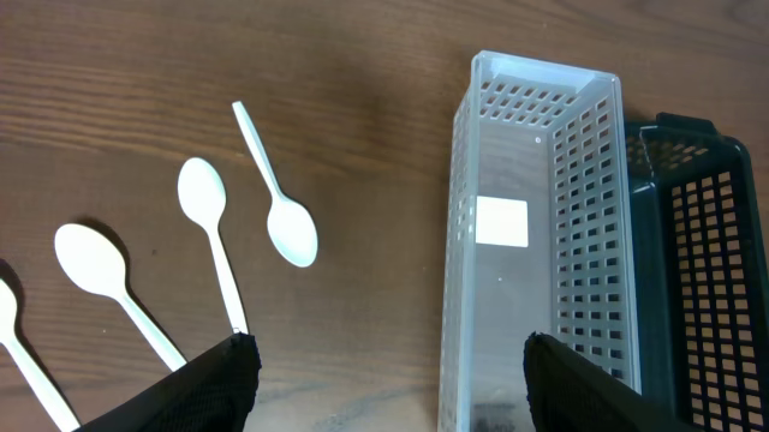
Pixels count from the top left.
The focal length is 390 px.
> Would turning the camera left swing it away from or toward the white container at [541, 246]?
Away from.
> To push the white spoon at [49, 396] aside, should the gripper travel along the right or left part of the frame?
Left.
